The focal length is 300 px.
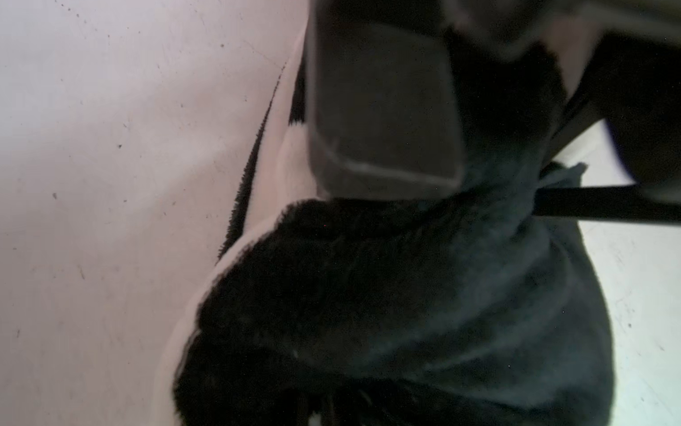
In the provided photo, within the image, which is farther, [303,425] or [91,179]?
[91,179]

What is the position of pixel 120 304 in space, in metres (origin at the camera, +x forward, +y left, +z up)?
(0.127, 0.101, -0.039)

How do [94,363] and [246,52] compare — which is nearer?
[94,363]

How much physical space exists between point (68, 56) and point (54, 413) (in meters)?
0.16

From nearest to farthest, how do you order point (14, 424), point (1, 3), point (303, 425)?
point (303, 425), point (14, 424), point (1, 3)

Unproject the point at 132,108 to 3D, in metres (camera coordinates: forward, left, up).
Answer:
(0.139, 0.104, 0.049)

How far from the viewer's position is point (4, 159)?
125mm

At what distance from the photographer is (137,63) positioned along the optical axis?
0.14 meters

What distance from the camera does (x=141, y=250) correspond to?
0.431 feet

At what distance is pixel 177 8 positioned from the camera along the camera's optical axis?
0.15 m

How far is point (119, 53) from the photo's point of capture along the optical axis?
0.14 meters

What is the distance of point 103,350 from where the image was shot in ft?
0.40

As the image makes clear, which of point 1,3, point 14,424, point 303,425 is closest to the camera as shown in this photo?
point 303,425

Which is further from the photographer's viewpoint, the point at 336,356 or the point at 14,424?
the point at 14,424

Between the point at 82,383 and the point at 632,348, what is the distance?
0.27 m

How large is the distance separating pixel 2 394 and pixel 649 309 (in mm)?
316

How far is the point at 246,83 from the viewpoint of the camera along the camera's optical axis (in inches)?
5.92

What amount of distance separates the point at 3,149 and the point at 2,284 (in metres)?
0.06

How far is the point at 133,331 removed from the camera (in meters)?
0.13

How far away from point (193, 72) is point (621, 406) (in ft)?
0.89

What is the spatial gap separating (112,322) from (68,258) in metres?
0.04

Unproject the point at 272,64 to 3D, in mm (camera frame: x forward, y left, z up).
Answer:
(154, 36, 73)

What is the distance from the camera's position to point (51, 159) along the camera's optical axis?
0.423 feet
